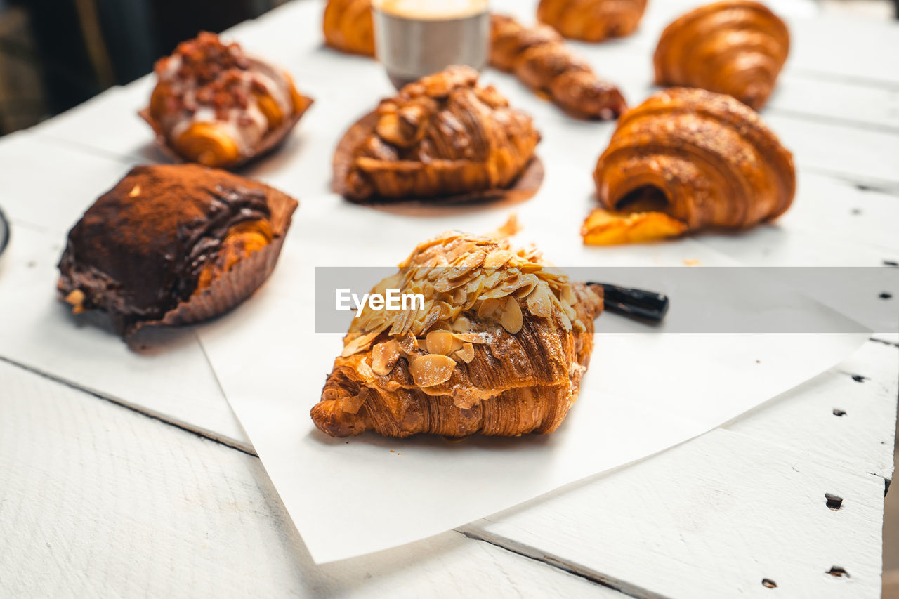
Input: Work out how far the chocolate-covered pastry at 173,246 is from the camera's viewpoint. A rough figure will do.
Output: About 454 millimetres from the camera.
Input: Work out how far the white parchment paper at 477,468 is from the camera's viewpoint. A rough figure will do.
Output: About 390 millimetres from the camera.
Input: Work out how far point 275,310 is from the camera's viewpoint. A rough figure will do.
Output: About 476 millimetres from the camera.
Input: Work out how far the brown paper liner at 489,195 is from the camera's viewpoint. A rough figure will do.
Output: About 560 millimetres from the camera.
